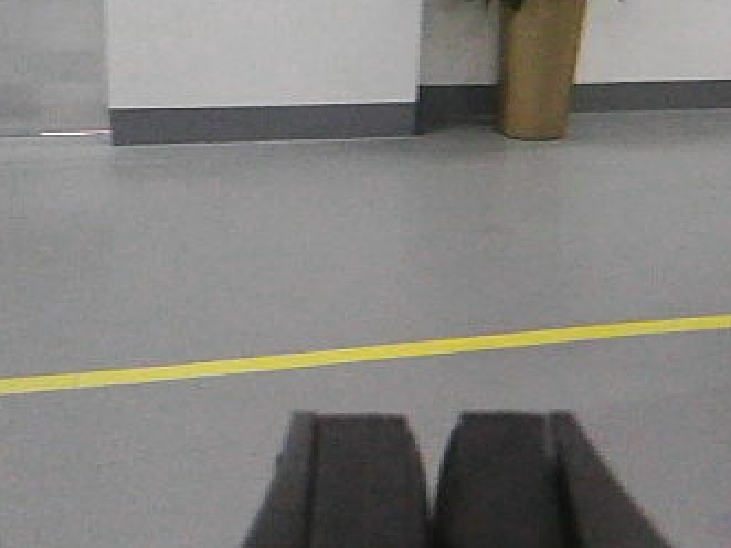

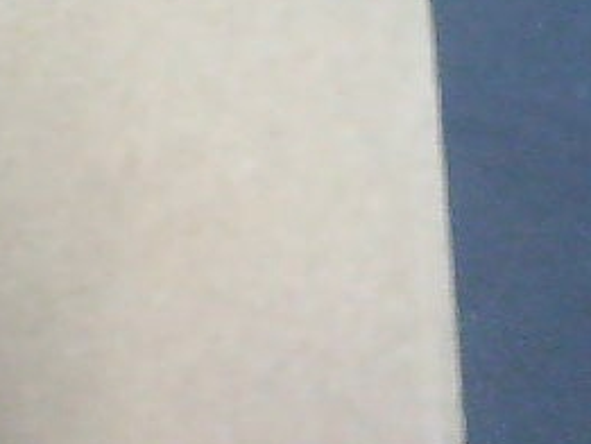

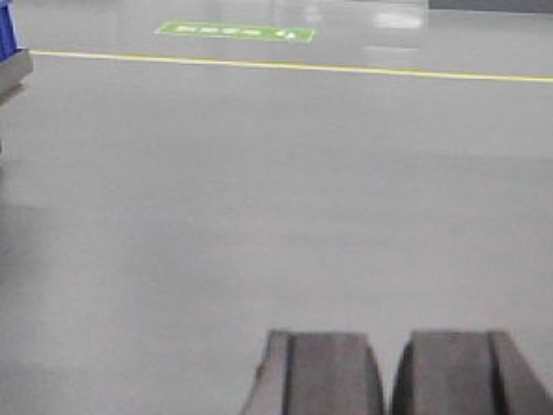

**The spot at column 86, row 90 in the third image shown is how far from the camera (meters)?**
3.55

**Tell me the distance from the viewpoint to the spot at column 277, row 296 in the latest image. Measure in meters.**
2.07

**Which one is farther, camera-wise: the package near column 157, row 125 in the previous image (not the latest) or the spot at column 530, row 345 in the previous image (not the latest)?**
spot at column 530, row 345 in the previous image (not the latest)

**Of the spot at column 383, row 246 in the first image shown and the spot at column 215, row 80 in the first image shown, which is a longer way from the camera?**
spot at column 215, row 80 in the first image shown

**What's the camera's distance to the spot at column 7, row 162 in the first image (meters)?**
3.15

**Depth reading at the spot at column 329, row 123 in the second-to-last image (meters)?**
0.09

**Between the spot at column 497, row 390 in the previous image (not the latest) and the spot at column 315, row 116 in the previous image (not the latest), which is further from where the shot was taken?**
spot at column 497, row 390 in the previous image (not the latest)

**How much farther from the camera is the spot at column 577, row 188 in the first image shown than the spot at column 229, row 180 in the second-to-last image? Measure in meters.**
3.00

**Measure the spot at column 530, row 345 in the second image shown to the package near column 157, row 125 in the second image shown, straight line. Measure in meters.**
0.42

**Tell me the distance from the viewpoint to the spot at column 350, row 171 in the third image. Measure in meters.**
2.77

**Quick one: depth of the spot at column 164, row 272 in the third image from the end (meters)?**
2.48

